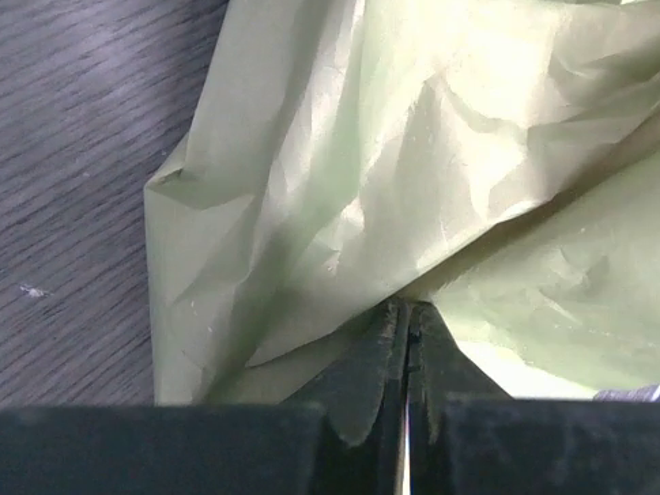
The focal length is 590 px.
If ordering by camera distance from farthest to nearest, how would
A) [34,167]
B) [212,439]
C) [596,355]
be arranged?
1. [596,355]
2. [34,167]
3. [212,439]

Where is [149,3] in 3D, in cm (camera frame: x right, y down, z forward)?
(-3.2, -4.4, 11.1)

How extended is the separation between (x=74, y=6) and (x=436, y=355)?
0.09 metres

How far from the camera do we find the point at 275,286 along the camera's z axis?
0.12m

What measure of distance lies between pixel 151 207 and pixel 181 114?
0.063ft

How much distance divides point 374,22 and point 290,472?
0.288ft

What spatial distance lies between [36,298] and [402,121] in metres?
0.07

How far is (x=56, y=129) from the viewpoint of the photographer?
0.11 metres

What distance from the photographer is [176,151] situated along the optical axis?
0.384 feet

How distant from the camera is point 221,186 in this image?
113mm

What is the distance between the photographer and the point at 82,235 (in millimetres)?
112

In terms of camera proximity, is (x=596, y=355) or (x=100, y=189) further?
(x=596, y=355)

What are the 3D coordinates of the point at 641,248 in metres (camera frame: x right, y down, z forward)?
(0.067, 0.000, 0.118)

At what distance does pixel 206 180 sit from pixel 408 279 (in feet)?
0.15

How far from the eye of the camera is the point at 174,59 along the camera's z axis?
11.5cm

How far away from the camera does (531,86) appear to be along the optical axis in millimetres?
120

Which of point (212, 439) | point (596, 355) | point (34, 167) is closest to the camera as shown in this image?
point (212, 439)

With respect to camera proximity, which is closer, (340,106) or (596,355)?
(340,106)

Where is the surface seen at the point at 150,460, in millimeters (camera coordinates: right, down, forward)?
(-10, 12, 34)

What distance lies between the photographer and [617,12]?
0.11 metres

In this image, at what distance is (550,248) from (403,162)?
0.04m

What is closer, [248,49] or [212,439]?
[212,439]

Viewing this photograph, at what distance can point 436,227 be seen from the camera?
122mm
